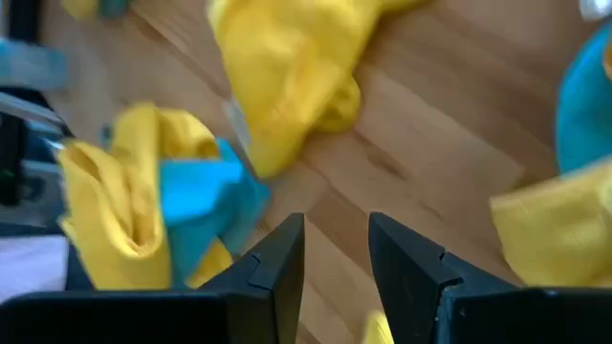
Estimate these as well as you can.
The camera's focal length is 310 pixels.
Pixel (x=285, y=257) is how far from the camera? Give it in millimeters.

Looks like 71 millimeters.

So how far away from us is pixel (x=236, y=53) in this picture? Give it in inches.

9 inches.

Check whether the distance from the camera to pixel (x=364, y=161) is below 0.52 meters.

Yep.

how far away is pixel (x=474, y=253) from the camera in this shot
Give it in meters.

0.21 meters from the camera.

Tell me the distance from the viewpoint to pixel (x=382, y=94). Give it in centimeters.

Approximately 22 centimeters.

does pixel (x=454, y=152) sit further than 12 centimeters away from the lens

Yep.

